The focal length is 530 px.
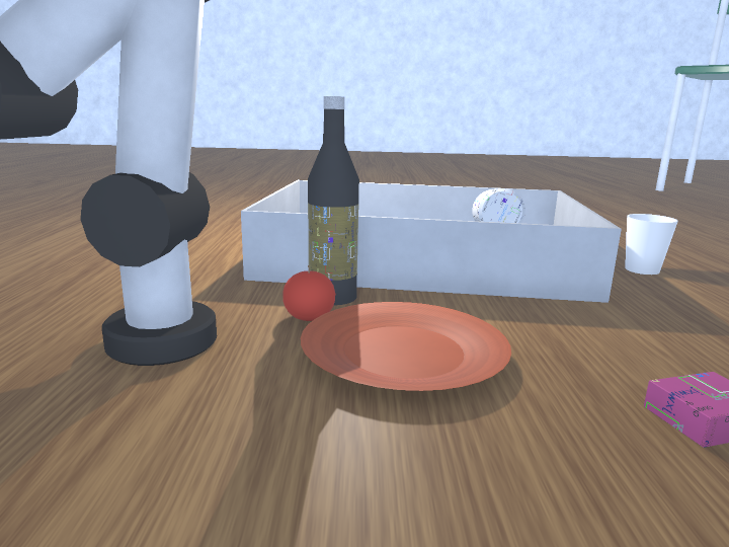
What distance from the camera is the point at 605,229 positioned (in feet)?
2.68

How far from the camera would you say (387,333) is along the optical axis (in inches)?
27.60

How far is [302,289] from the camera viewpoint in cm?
71.1

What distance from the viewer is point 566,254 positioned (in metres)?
0.84

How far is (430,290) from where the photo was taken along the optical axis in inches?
34.60

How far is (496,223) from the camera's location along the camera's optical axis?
32.85 inches

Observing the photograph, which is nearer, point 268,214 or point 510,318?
point 510,318

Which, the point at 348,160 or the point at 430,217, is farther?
the point at 430,217

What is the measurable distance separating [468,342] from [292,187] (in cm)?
65.1

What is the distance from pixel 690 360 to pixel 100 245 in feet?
2.32

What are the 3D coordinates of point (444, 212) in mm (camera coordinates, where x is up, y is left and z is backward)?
(142, -186, -1232)

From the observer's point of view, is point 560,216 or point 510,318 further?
point 560,216

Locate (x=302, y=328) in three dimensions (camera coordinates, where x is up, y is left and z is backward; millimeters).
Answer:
(-75, 84, -720)

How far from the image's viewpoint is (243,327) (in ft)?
2.36

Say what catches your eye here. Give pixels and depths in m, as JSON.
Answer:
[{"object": "jar", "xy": [499, 207], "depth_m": 0.972}, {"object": "cup", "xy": [647, 242], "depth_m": 0.982}, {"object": "box", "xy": [708, 408], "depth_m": 0.491}, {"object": "plate", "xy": [405, 345], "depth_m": 0.667}]

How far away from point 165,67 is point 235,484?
404 millimetres

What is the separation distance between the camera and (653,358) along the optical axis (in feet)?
2.17

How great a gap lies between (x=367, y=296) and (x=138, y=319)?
35.5 cm
